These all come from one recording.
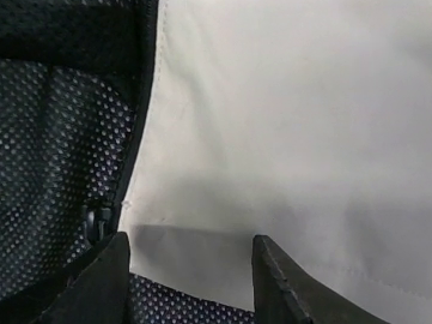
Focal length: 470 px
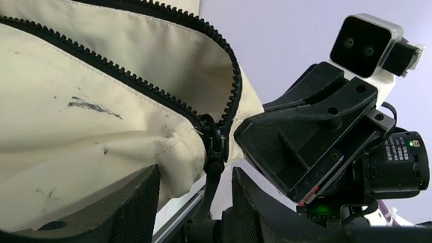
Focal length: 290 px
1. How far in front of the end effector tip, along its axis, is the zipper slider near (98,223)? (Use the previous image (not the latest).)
0.009 metres
